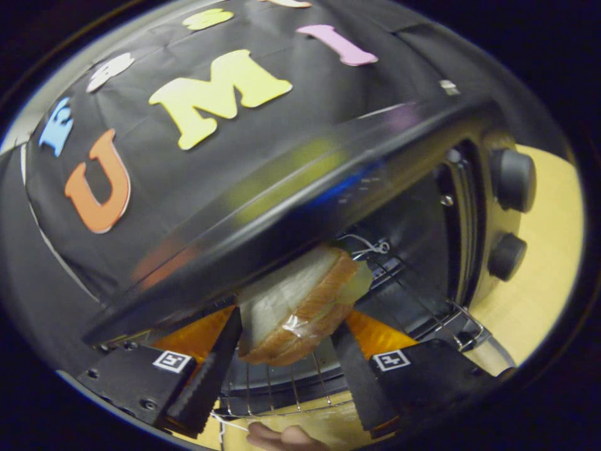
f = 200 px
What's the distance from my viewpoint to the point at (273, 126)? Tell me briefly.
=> The camera sees the point at (273, 126) at a depth of 44.5cm.
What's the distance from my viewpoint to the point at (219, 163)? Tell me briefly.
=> The camera sees the point at (219, 163) at a depth of 44.6cm.
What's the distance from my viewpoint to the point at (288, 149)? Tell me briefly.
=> The camera sees the point at (288, 149) at a depth of 46.0cm.
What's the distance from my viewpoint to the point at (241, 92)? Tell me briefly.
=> The camera sees the point at (241, 92) at a depth of 41.5cm.
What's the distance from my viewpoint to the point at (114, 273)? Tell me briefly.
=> The camera sees the point at (114, 273) at a depth of 43.7cm.
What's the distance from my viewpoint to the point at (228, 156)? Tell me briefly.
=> The camera sees the point at (228, 156) at a depth of 44.6cm.
